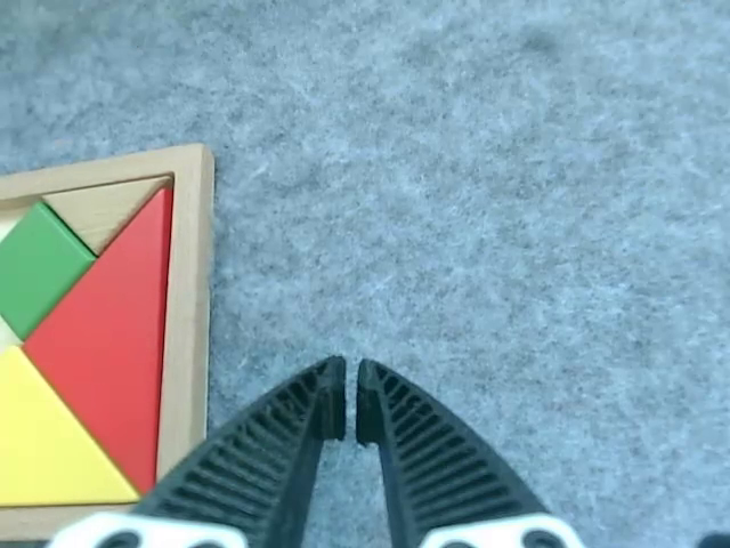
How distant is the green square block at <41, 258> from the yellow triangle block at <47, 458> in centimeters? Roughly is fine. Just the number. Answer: 6
